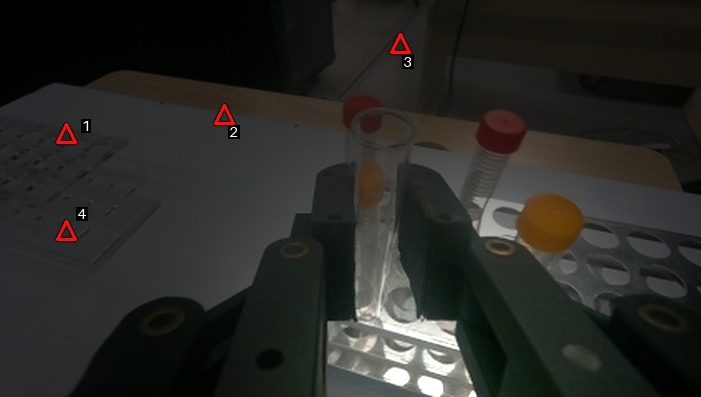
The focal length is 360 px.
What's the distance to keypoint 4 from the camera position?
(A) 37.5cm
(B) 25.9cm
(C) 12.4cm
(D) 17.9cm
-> B
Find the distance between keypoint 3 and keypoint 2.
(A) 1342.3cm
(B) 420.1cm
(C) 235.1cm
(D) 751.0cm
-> C
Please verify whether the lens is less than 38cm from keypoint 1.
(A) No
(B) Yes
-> B
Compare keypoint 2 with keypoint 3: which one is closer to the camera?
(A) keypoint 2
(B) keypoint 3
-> A
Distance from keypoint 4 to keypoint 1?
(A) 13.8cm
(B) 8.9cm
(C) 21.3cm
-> B
